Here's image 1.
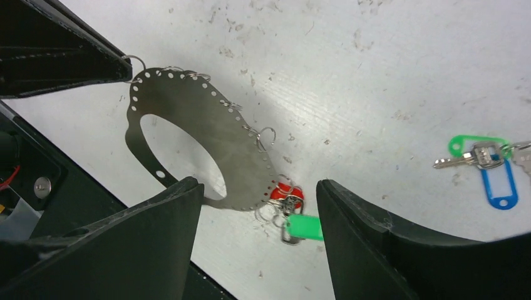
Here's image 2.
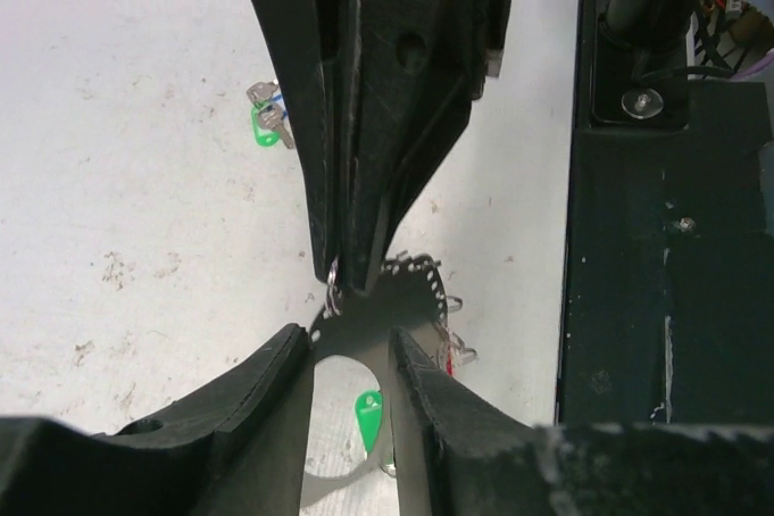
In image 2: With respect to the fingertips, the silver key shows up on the left side of the frame.
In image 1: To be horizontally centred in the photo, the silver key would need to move left.
